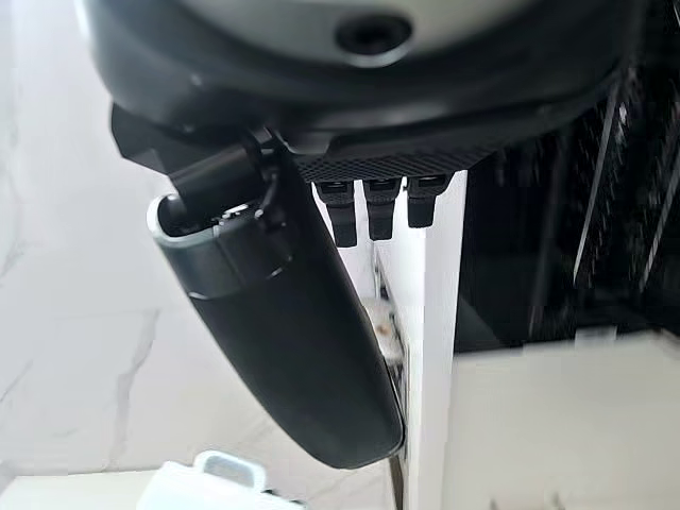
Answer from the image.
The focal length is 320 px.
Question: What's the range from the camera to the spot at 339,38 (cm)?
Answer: Its depth is about 4.2 cm.

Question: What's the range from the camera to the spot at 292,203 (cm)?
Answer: Its depth is about 6.1 cm.

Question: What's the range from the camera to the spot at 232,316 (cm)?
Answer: Its depth is about 6.3 cm.

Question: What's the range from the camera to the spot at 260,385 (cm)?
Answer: Its depth is about 7.4 cm.

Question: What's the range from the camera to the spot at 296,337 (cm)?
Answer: Its depth is about 6.8 cm.

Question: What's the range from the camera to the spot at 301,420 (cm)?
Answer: Its depth is about 8.0 cm.

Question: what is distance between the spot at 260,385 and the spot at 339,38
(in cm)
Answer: About 6.8 cm apart.

